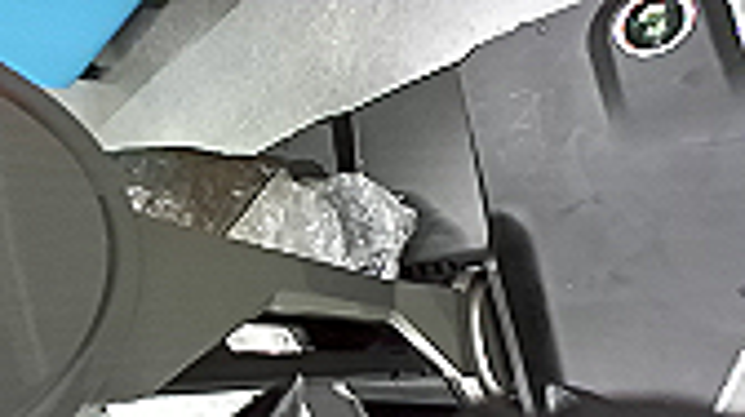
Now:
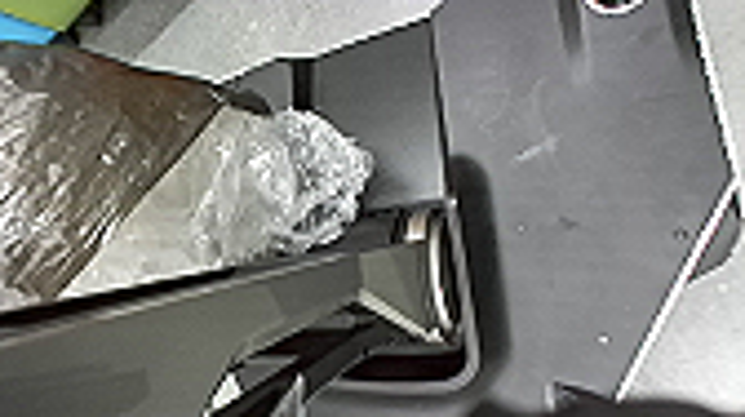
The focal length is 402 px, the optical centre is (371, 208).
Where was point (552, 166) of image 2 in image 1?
[597, 220]
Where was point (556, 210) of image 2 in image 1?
[605, 265]
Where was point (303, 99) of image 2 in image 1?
[347, 155]
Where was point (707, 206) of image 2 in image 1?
out of view
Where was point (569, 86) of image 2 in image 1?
[609, 134]
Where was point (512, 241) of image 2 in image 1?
[561, 299]
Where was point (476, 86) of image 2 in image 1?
[511, 139]
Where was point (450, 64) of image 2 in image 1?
[482, 117]
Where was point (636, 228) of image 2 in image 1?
[695, 284]
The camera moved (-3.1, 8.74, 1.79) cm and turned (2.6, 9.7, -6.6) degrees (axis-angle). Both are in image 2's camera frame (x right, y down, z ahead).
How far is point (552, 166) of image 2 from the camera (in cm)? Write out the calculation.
Same point in image 1: (597, 220)
Lens distortion: small
Without the rotation = (597, 220) rotated by (-2.6, -9.7, 6.6) degrees = (512, 257)
Disparity in y = 257 - 166 = 91 px
Pixels from centre = 257 - 208 = 49 px
Depth = (focal length * move down - pixels from centre * move ahead) / disparity = (402 * 8.74 - 49 * 1.79) / 91 = (3513.48 - 87.71) / 91 = 3425.77 / 91 = 37.6 cm
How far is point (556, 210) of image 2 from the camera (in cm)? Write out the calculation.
Same point in image 1: (605, 265)
Lens distortion: small
Without the rotation = (605, 265) rotated by (-2.6, -9.7, 6.6) degrees = (515, 300)
Disparity in y = 300 - 210 = 90 px
Pixels from centre = 300 - 208 = 92 px
Depth = (focal length * move down - pixels from centre * move ahead) / disparity = (402 * 8.74 - 92 * 1.79) / 90 = (3513.48 - 164.68) / 90 = 3348.8 / 90 = 37.2 cm
